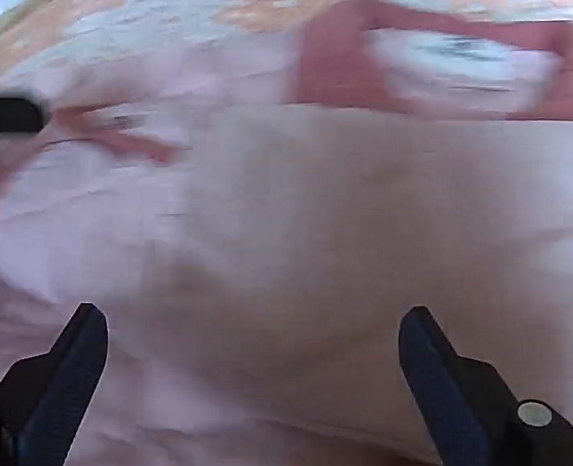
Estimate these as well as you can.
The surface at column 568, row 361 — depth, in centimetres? 12.7 cm.
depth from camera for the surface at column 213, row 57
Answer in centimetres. 33.5 cm.
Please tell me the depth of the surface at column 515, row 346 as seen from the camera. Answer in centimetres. 13.4 cm.
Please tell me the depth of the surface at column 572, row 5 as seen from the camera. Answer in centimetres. 39.6 cm.
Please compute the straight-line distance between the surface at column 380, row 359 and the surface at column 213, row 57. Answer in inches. 10.5 in.
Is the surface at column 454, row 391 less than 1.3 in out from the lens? Nope.
